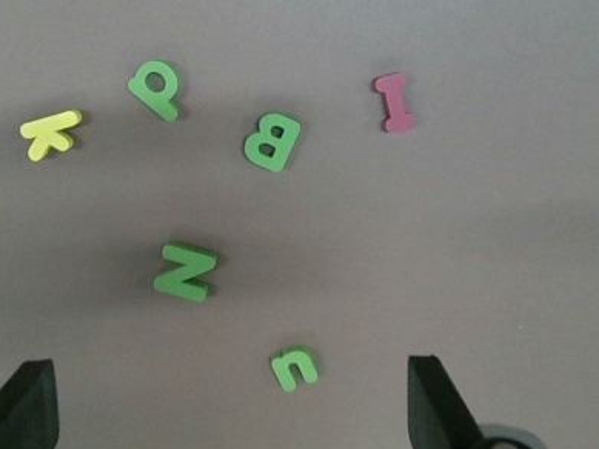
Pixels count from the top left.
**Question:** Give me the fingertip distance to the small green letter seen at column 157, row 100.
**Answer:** The gap is 7.6 in.

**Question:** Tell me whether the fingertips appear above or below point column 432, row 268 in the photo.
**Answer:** The fingertips appear below point column 432, row 268 in the photo.

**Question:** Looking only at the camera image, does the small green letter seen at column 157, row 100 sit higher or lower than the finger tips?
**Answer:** The small green letter seen at column 157, row 100 is higher in the camera image.

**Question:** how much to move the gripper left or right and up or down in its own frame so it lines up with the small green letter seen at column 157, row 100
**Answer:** Move 2.0 in to the left and 2.7 in up.

